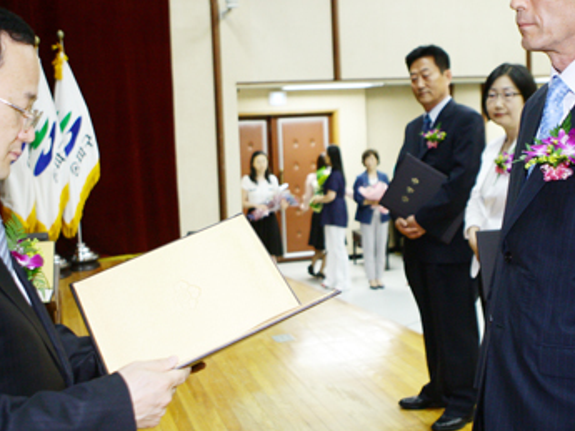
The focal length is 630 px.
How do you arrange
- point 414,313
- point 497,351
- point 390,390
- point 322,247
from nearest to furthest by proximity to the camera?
1. point 497,351
2. point 390,390
3. point 414,313
4. point 322,247

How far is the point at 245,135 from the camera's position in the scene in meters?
8.61

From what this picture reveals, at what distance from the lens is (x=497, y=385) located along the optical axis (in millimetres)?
1280

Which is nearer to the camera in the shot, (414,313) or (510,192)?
(510,192)

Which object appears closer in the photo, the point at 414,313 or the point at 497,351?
the point at 497,351

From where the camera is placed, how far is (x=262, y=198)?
22.9ft

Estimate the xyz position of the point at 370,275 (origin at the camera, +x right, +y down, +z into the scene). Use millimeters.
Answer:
(966, 700, 7428)

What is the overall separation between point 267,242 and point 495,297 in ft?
18.5

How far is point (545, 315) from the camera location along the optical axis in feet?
3.85

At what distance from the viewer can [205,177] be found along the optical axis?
605 cm

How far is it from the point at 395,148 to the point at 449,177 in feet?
20.5

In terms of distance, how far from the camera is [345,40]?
630cm

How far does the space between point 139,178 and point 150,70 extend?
1014 millimetres

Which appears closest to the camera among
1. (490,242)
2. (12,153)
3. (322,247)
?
(12,153)

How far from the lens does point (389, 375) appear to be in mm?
3541

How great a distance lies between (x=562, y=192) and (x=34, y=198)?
4251 mm

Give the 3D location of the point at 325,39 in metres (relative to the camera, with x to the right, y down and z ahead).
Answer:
(0.38, -1.76, 6.24)

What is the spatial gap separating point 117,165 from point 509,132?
3966 mm

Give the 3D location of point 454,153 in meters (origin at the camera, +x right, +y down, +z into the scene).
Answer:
(0.74, -0.28, 2.86)

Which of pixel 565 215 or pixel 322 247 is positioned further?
pixel 322 247

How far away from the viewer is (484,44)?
6.74 meters

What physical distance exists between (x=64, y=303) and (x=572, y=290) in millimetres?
4595

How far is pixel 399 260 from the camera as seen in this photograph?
9.40 metres
